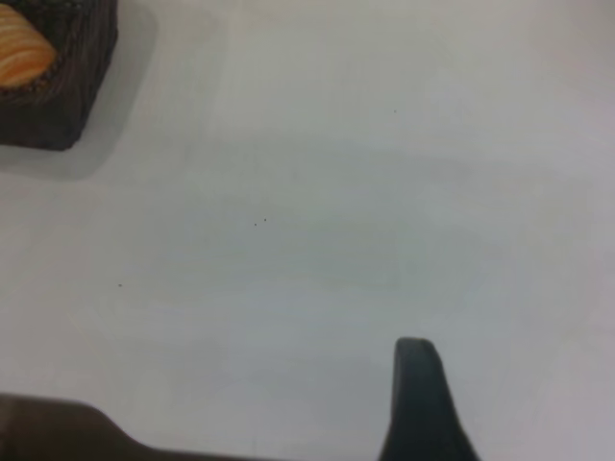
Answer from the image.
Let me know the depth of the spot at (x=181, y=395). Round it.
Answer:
0.41 m.
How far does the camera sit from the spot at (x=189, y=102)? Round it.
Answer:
0.52 m.
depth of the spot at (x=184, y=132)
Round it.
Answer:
0.50 m.
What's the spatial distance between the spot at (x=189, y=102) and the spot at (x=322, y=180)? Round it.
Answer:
0.14 m.
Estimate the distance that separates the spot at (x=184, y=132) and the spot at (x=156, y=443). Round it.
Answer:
0.25 m.
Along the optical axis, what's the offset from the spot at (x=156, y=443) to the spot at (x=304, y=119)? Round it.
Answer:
0.12 m.
